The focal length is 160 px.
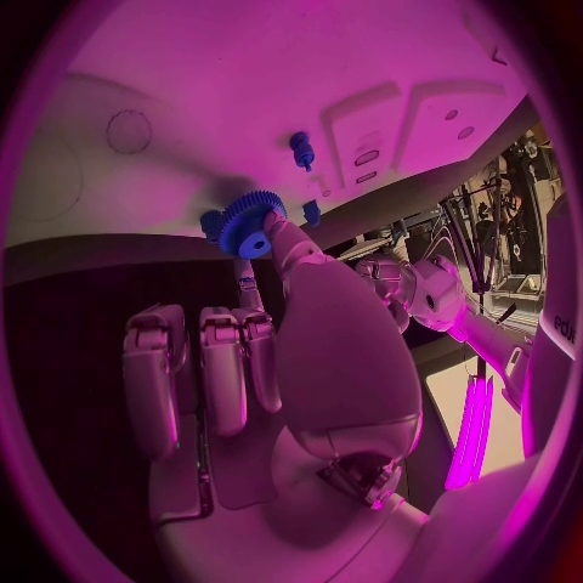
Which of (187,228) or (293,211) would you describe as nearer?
(187,228)

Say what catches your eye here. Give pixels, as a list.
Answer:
- gear [252, 225]

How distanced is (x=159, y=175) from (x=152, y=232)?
0.062 metres

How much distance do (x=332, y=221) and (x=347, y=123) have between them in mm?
248

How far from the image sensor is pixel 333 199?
0.686 feet

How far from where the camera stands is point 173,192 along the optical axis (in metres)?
0.091

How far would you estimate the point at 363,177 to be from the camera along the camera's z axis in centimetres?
15.6

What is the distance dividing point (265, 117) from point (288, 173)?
0.059m

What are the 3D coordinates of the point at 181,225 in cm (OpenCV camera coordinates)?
(-9.8, -5.0, 13.1)

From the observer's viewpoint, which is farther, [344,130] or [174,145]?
[344,130]

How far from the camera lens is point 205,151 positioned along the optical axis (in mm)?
76

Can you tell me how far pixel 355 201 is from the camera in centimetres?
24.0

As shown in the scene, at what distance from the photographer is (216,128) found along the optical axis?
6.6 centimetres

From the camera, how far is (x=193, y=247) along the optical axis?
0.202 metres

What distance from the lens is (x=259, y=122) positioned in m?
0.073

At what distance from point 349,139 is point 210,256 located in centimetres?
23.9

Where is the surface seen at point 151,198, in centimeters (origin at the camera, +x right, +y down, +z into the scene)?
(-9.3, -5.1, 8.3)

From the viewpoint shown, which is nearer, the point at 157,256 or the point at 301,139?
the point at 301,139
